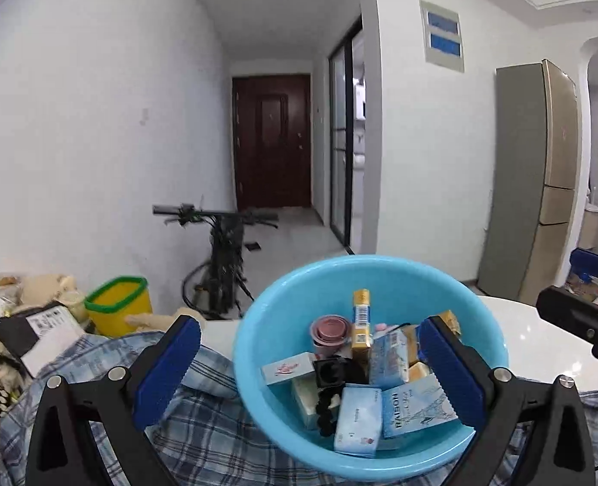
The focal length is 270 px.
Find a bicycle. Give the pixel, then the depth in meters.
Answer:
[220,246], 0.975 meters

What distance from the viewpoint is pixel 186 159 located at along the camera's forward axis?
1.74m

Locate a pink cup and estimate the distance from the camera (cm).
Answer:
(331, 330), 34.1 cm

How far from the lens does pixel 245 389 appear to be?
0.700ft

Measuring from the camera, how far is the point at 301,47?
115.47 inches

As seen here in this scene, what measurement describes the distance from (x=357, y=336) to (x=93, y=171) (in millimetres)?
948

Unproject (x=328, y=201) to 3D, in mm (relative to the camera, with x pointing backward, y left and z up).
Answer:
(-3411, -377, 544)

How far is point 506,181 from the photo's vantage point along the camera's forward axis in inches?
55.33

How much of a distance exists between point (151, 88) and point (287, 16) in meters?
1.91

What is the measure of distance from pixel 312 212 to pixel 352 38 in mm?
2694

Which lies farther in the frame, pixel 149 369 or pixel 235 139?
pixel 235 139

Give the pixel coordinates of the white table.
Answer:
(538, 337)

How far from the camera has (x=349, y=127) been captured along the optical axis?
2.33 m

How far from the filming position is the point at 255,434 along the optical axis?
0.858 ft

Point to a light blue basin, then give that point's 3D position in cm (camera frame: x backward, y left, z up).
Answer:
(263,324), at (-30.0, 4.2, -9.6)

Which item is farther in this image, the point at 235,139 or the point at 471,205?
the point at 235,139

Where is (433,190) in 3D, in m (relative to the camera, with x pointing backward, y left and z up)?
(-1.542, -0.877, 0.345)

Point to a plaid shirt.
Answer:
[208,444]

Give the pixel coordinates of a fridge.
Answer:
(530, 174)

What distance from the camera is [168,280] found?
1.37 m

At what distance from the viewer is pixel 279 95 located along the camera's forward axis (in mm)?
3640

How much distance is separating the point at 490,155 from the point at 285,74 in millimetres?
3271

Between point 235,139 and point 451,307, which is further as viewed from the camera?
point 235,139
